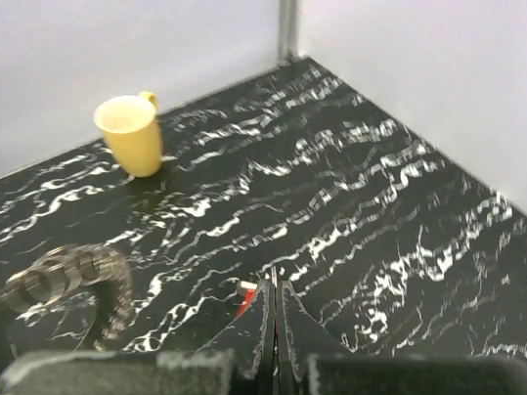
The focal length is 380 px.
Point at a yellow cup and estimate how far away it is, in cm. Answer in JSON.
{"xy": [126, 122], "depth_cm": 56.0}
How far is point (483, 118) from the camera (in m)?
0.587
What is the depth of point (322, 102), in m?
0.744
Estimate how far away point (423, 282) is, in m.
0.525
